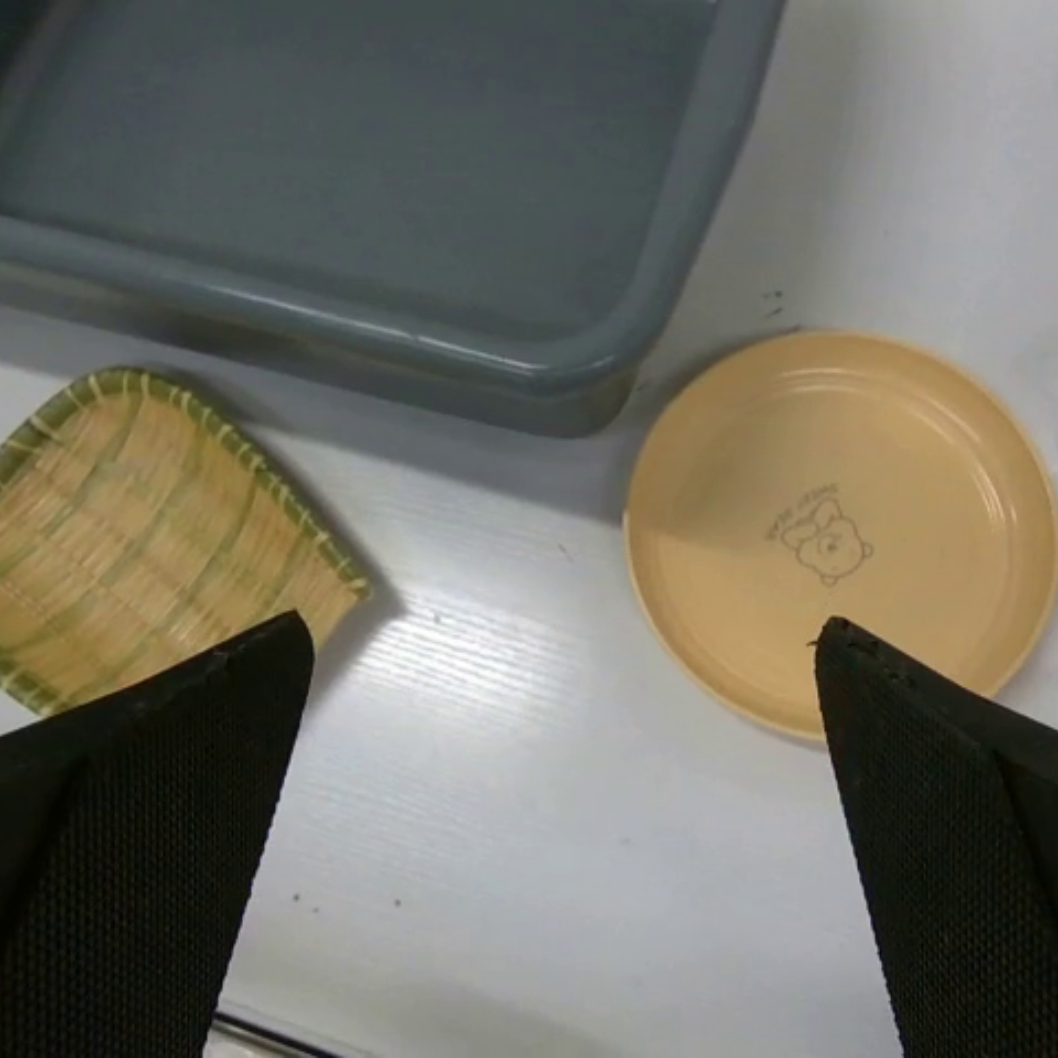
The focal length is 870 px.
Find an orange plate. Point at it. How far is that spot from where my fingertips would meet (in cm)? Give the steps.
Where the fingertips would meet: at (560, 634), depth ~ 14.9 cm
Orange plate: at (832, 474), depth ~ 42.9 cm
Forward = object depth - fingertip depth = 42.9 - 14.9 = 28.0 cm
Right of the fingertips ~ 12.3 cm
Down from the fingertips ~ -4.3 cm
Distance = sqrt(forward**2 + right**2 + down**2) = sqrt(28.0**2 + 12.3**2 + (-4.3)**2) = 30.9 cm
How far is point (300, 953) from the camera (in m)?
0.396
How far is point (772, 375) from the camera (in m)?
0.436
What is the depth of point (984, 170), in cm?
47.5
